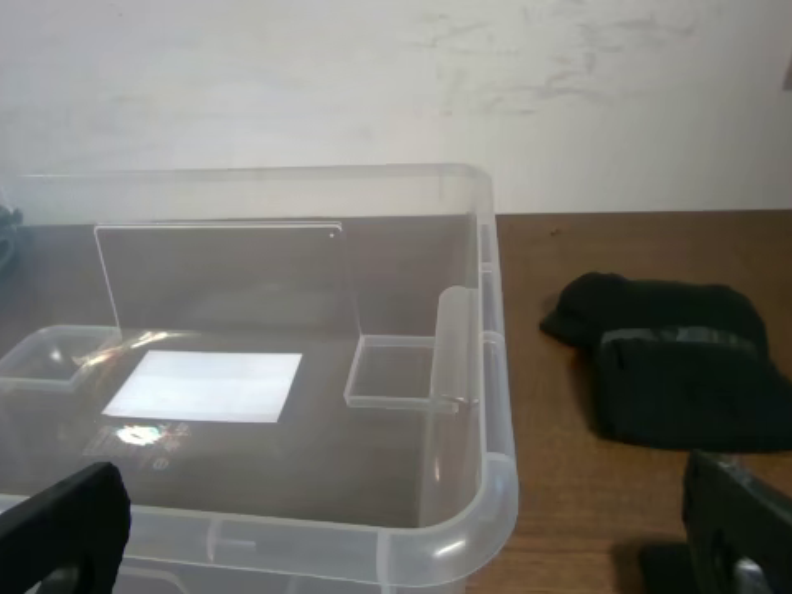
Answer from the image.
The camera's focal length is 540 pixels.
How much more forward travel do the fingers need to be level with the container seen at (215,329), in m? 0.309
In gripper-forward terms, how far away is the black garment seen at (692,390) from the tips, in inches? 7.6
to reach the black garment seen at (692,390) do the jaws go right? yes
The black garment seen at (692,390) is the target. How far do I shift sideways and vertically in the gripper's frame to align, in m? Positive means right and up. 0.182, -0.110
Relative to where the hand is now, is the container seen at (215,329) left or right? left
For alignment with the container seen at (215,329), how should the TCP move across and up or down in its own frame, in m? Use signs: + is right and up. -0.136, -0.133
